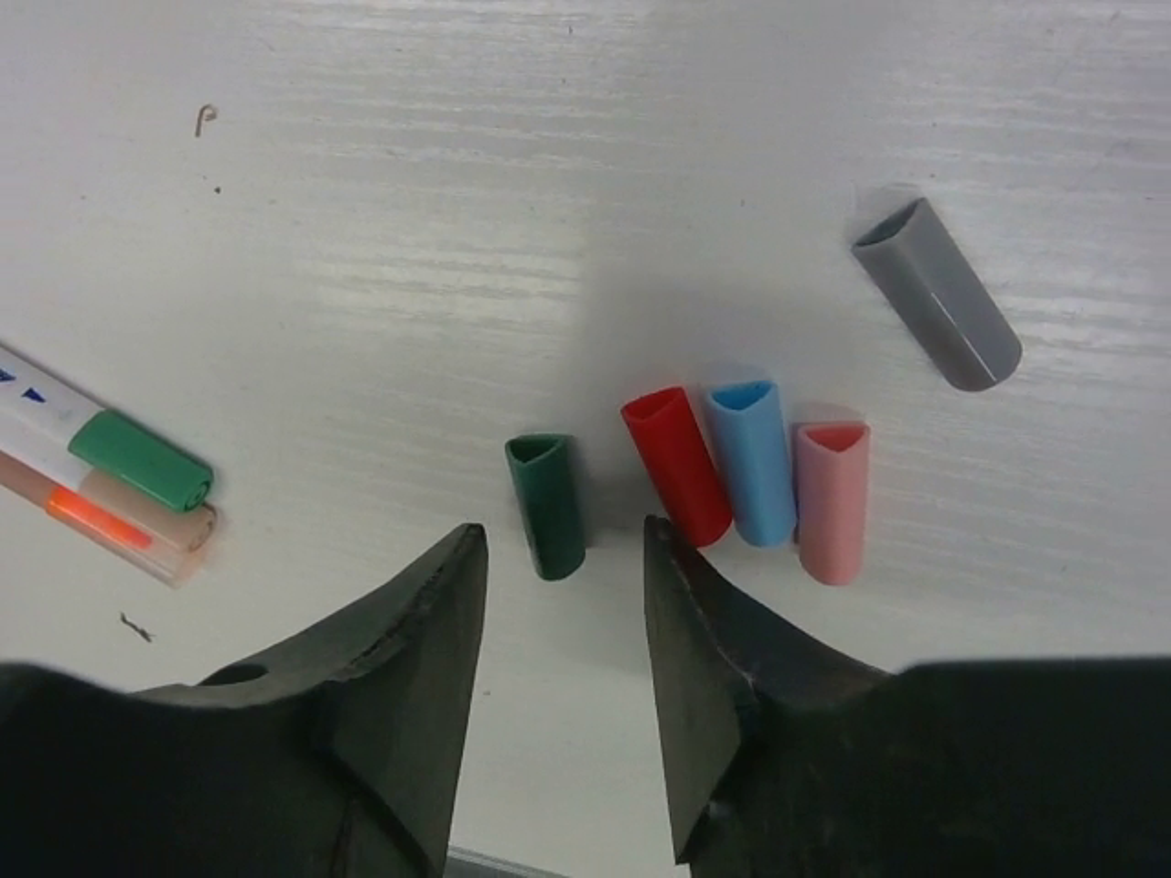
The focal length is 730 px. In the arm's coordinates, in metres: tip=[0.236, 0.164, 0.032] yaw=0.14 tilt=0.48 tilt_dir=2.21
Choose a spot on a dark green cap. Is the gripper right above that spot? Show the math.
Dark green cap: pixel (546, 503)
Going straight down, the gripper lands at: (567, 528)
Gap right in the image ≈ -0.004 m
Gap up in the image ≈ 0.007 m
Image right, in the arm's axes = (cos(yaw), sin(yaw)) = (cos(0.14), sin(0.14)) = (0.990, 0.140)
Image up, in the arm's axes = (-sin(yaw), cos(yaw)) = (-0.140, 0.990)
Move = gap right × image right + gap up × image up = -0.004 × (0.990, 0.140) + 0.007 × (-0.140, 0.990) = (-0.005, 0.006) m
Target = tip + move = (0.236, 0.164) + (-0.005, 0.006) = (0.231, 0.170) m
Distance to move = √((-0.005)² + 0.006²) = 0.008 m
Lined up (within 0.02 m)? 0.008 < 0.02, so yes
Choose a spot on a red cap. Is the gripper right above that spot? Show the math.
Red cap: pixel (676, 467)
Going straight down, the gripper lands at: (567, 528)
Gap right in the image ≈ 0.022 m
Gap up in the image ≈ 0.018 m
Image right, in the arm's axes = (cos(yaw), sin(yaw)) = (cos(0.14), sin(0.14)) = (0.990, 0.140)
Image up, in the arm's axes = (-sin(yaw), cos(yaw)) = (-0.140, 0.990)
Move = gap right × image right + gap up × image up = 0.022 × (0.990, 0.140) + 0.018 × (-0.140, 0.990) = (0.019, 0.021) m
Target = tip + move = (0.236, 0.164) + (0.019, 0.021) = (0.255, 0.185) m
Distance to move = √(0.019² + 0.021²) = 0.028 m
Lined up (within 0.02 m)? 0.028 ≥ 0.02, so no
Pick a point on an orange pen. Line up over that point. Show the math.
Orange pen: pixel (110, 522)
Going straight down, the gripper lands at: (567, 528)
Gap right in the image ≈ -0.120 m
Gap up in the image ≈ -0.013 m
Image right, in the arm's axes = (cos(yaw), sin(yaw)) = (cos(0.14), sin(0.14)) = (0.990, 0.140)
Image up, in the arm's axes = (-sin(yaw), cos(yaw)) = (-0.140, 0.990)
Move = gap right × image right + gap up × image up = -0.120 × (0.990, 0.140) + (-0.013) × (-0.140, 0.990) = (-0.117, -0.030) m
Target = tip + move = (0.236, 0.164) + (-0.117, -0.030) = (0.119, 0.134) m
Distance to move = √((-0.117)² + (-0.030)²) = 0.121 m
Lined up already (within 0.02 m)? 0.121 ≥ 0.02, so no
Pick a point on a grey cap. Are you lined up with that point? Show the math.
Grey cap: pixel (937, 295)
Going straight down, the gripper lands at: (567, 528)
Gap right in the image ≈ 0.062 m
Gap up in the image ≈ 0.054 m
Image right, in the arm's axes = (cos(yaw), sin(yaw)) = (cos(0.14), sin(0.14)) = (0.990, 0.140)
Image up, in the arm's axes = (-sin(yaw), cos(yaw)) = (-0.140, 0.990)
Move = gap right × image right + gap up × image up = 0.062 × (0.990, 0.140) + 0.054 × (-0.140, 0.990) = (0.054, 0.062) m
Target = tip + move = (0.236, 0.164) + (0.054, 0.062) = (0.290, 0.226) m
Distance to move = √(0.054² + 0.062²) = 0.082 m
Lined up (within 0.02 m)? 0.082 ≥ 0.02, so no
